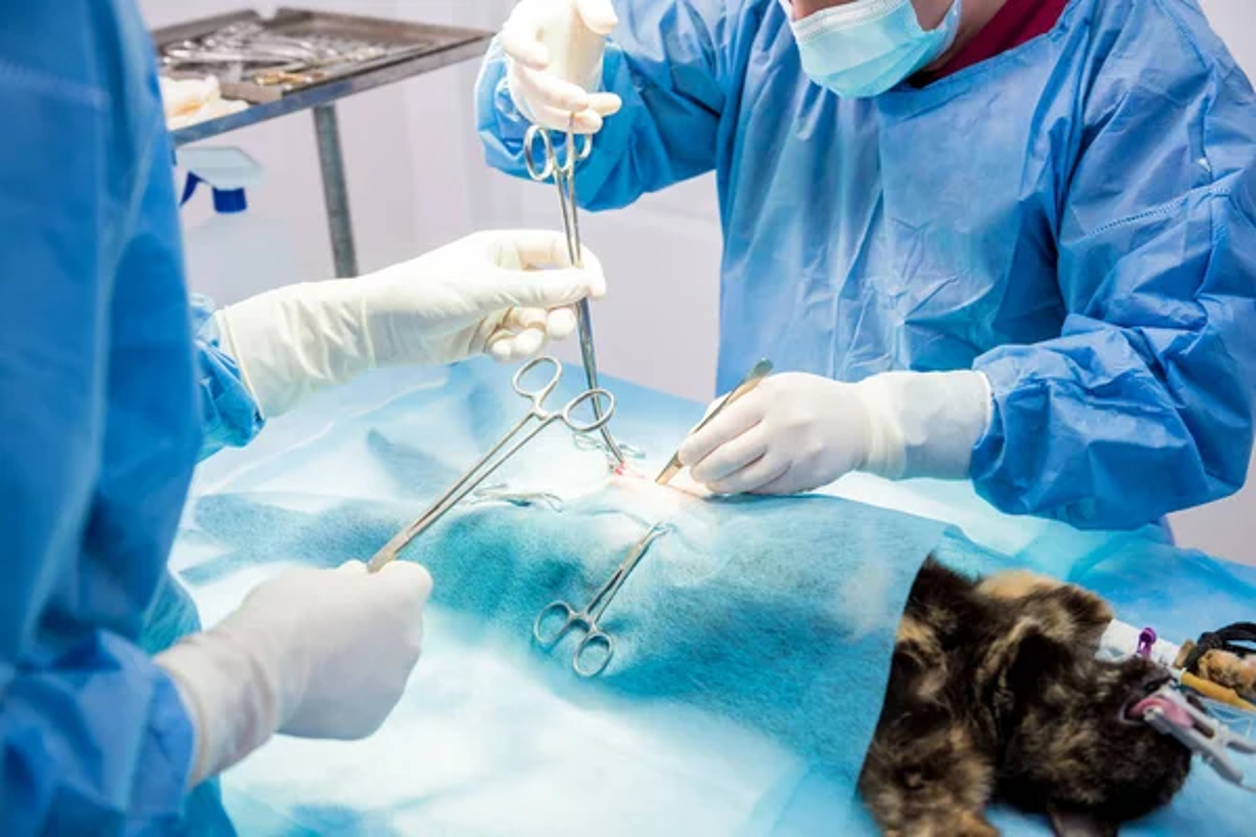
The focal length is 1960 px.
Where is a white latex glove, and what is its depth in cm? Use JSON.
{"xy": [409, 314], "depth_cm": 113.3}
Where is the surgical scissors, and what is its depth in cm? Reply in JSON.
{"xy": [570, 231], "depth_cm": 112.2}
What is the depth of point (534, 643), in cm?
105.7
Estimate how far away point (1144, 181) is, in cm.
108.3
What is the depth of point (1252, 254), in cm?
107.5
